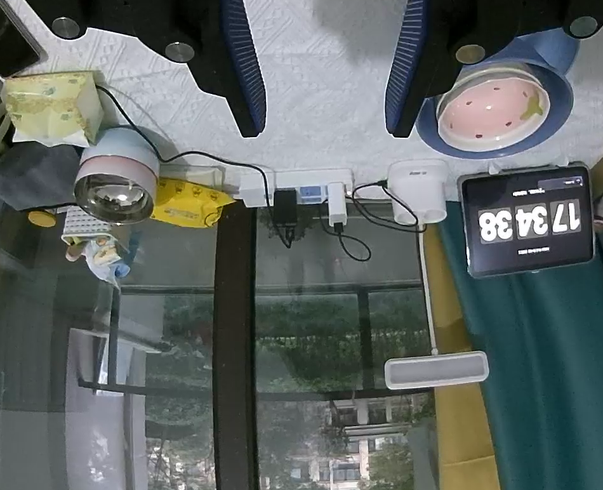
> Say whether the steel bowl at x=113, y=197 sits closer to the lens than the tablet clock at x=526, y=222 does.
yes
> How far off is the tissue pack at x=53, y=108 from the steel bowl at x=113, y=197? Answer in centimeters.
around 16.6 centimeters
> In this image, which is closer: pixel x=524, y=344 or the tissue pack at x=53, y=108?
the tissue pack at x=53, y=108
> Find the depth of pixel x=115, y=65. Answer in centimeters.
around 38.4 centimeters
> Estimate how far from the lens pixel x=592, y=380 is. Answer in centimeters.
around 52.2 centimeters
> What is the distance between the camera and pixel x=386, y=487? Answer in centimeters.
around 63.4 centimeters
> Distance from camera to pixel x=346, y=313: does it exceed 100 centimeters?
no
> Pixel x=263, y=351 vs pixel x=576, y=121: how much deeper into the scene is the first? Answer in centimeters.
around 29.5 centimeters
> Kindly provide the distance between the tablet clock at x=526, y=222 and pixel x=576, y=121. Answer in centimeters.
around 20.1 centimeters
